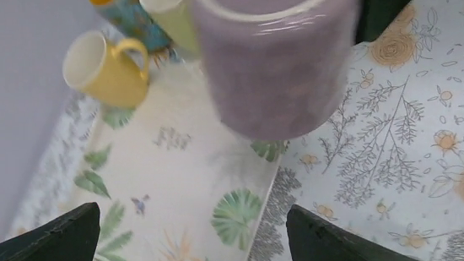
What's the sideways correction so the jaws line up with the yellow mug located at (114, 70)?
[A] left 106 mm [B] right 106 mm
A
What distance is the yellow mug located at (114, 70) from the camera at?
[A] 677 mm [B] 275 mm [C] 431 mm
C
